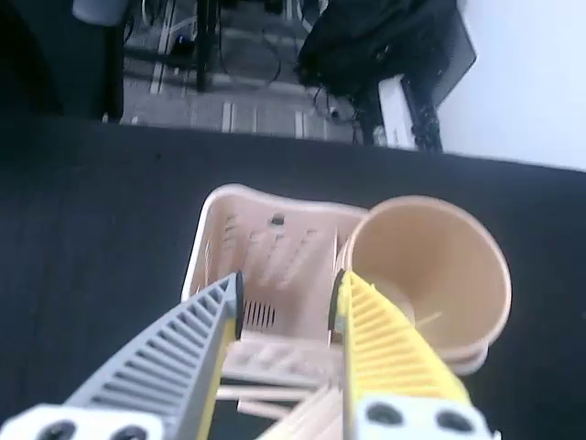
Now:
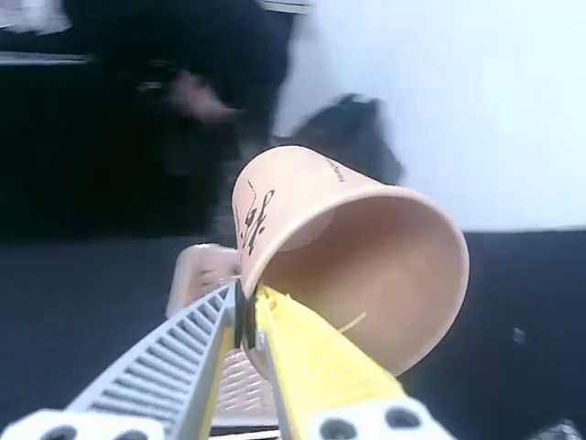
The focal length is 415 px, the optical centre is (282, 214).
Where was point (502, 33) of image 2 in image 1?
out of view
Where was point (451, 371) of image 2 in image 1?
[522, 337]
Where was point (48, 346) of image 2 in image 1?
[52, 229]
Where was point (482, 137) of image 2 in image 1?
out of view
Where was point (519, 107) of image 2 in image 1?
out of view
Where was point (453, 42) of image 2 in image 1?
out of view
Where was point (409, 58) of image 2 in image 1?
out of view
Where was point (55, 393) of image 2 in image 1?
[58, 289]
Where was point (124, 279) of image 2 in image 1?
[146, 157]
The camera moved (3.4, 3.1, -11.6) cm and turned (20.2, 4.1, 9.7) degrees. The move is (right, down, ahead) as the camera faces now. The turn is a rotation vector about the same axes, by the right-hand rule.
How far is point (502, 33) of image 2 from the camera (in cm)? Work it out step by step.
In image 1: out of view, so can't triangulate
Estimated depth ≈ 78.9 cm
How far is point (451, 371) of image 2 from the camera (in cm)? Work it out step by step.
In image 1: (522, 337)
Lens distortion: small
With the camera's turn undone = (522, 337) rotated by (-20.2, -4.1, -9.7) degrees = (552, 463)
Shift in x = 552 - 451 = 101 px
Pixels from centre = 552 - 282 = 270 px
Depth = (focal length × move right - pixels from centre × move ahead) / shift = (415 × 3.4 - 270 × (-11.6)) / 101 = (1411 - (-3132)) / 101 = 4543 / 101 = 45.0 cm
